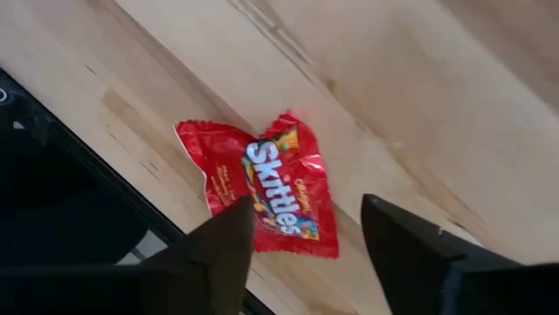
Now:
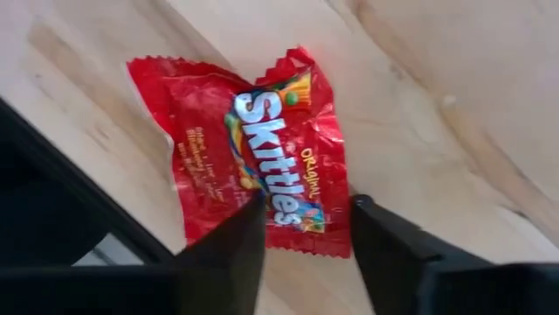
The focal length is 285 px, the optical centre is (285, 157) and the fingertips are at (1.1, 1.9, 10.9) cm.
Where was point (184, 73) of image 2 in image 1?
[213, 130]
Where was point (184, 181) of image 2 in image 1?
[215, 202]
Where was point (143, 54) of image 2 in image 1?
[185, 119]
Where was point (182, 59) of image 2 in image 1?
[211, 121]
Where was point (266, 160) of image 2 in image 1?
[270, 188]
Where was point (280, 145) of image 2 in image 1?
[279, 177]
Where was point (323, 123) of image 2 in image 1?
[309, 161]
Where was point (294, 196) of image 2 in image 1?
[292, 212]
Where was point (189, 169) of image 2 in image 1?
[218, 194]
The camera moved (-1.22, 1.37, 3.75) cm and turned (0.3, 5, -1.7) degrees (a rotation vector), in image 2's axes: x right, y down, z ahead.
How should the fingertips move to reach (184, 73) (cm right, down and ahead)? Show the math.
Match in image 1: (213, 130)
Lens distortion: small
Corrected for the turn = (213, 130) rotated by (-0.3, -5, 1.7) degrees = (187, 128)
Shift in y = 128 - 73 = 55 px
Pixels from centre = 128 - 157 = -29 px
Depth = (focal length * move down - pixels from centre * move ahead) / shift = (285 * 1.37 - (-29) * 3.75) / 55 = (390.45 - (-108.75)) / 55 = 499.2 / 55 = 9.1 cm
Right of the camera = (x - centre x) * depth / focal length = (184 - 285) * 9.1 / 285 = -3.2 cm
Down from the camera = (y - centre y) * depth / focal length = (73 - 157) * 9.1 / 285 = -2.7 cm
From the fingertips = (right, down, depth) - fingertips = (-3.2, -2.7, 9.1) - (1.1, 1.9, 10.9) = (-4.3, -4.6, -1.8) cm
Between the fingers? no
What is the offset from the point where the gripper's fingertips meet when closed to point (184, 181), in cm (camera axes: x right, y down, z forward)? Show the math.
Match in image 1: (215, 202)
Lens distortion: small
Corrected for the turn = (215, 202) rotated by (-0.3, -5, 1.7) degrees = (187, 202)
Shift in y = 202 - 181 = 21 px
Pixels from centre = 202 - 157 = 45 px
Depth = (focal length * move down - pixels from centre * move ahead) / shift = (285 * 1.37 - 45 * 3.75) / 21 = (390.45 - 168.75) / 21 = 221.7 / 21 = 10.6 cm
Right of the camera = (x - centre x) * depth / focal length = (184 - 285) * 10.6 / 285 = -3.8 cm
Down from the camera = (y - centre y) * depth / focal length = (181 - 157) * 10.6 / 285 = 0.9 cm
From the fingertips = (right, down, depth) - fingertips = (-3.8, 0.9, 10.6) - (1.1, 1.9, 10.9) = (-4.9, -1.0, -0.3) cm
Between the fingers? maybe
